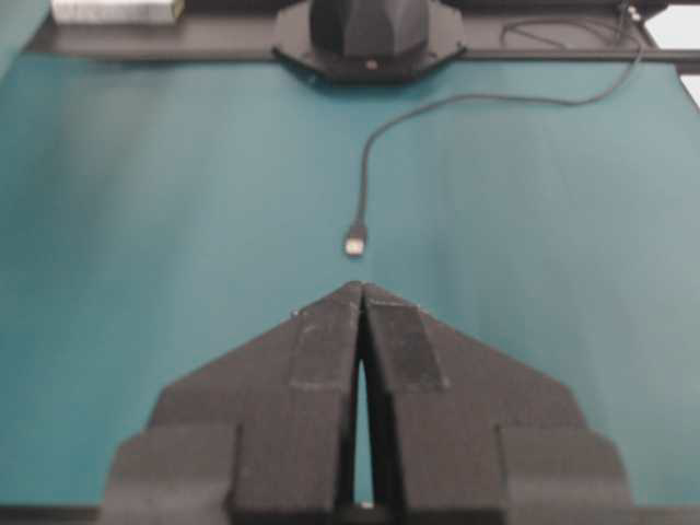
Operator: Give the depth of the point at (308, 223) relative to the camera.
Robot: 55.4 cm
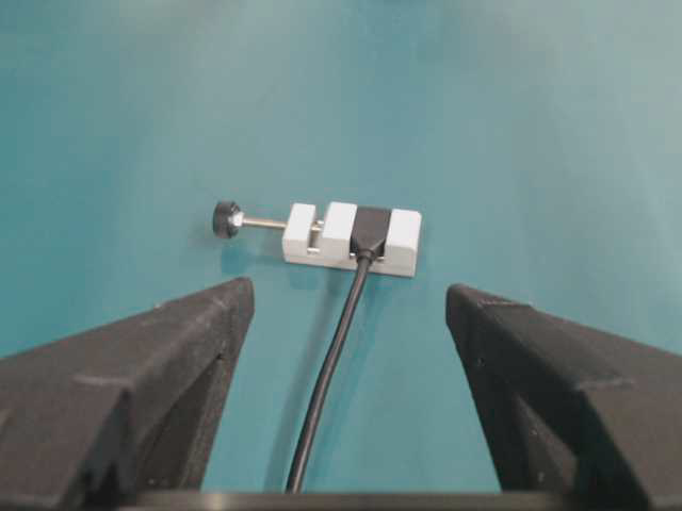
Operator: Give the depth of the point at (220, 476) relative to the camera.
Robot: 27.4 cm
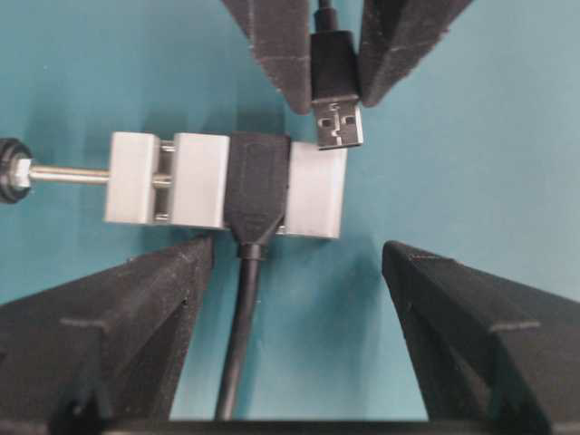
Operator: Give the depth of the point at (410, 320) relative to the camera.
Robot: 14.7 cm
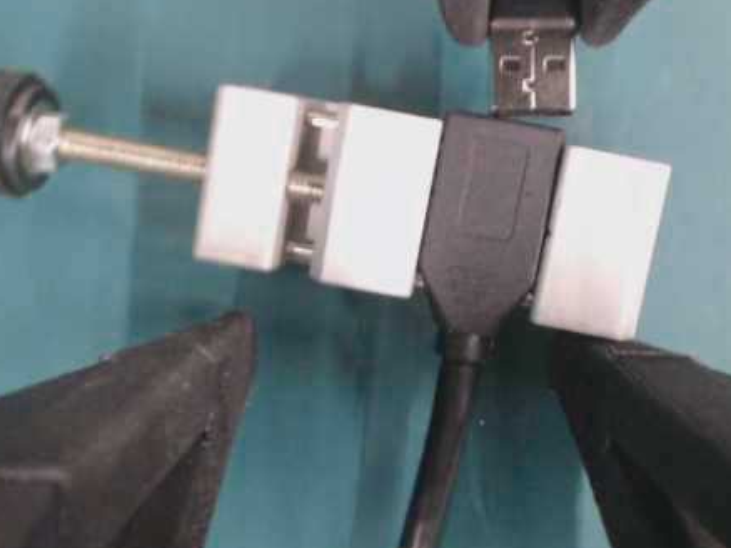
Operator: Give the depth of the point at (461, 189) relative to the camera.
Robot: 14.7 cm
